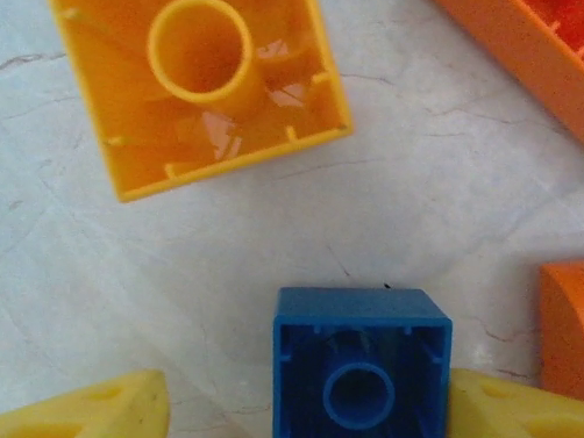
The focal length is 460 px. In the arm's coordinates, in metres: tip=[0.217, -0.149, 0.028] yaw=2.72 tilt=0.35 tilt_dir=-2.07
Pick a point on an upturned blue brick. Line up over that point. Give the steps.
Upturned blue brick: at (361, 382)
Going straight down, the gripper lands at: (299, 393)
Error right in the picture ≈ 0.012 m
Error up in the picture ≈ 0.004 m
Picture right, in the arm's axes = (cos(yaw), sin(yaw)) = (cos(2.72), sin(2.72)) = (-0.912, 0.409)
Picture up, in the arm's axes = (-sin(yaw), cos(yaw)) = (-0.409, -0.912)
Move = error right · picture right + error up · picture up = 0.012 · (-0.912, 0.409) + 0.004 · (-0.409, -0.912) = (-0.013, 0.001) m
Goal = tip + move = (0.217, -0.149) + (-0.013, 0.001) = (0.204, -0.148) m
Length of the move = √((-0.013)² + 0.001²) = 0.013 m
Already lined up (within 0.02 m)? 0.013 < 0.02, so yes
